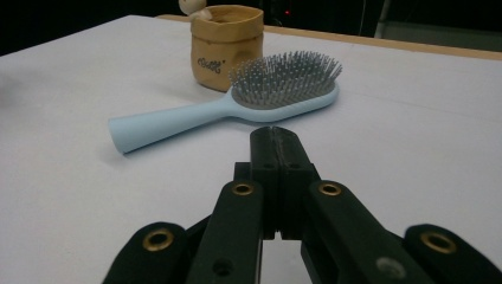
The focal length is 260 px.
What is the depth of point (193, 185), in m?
0.190
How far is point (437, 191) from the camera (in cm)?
17.3
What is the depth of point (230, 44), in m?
0.254
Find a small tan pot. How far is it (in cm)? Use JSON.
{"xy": [227, 45], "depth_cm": 25.5}
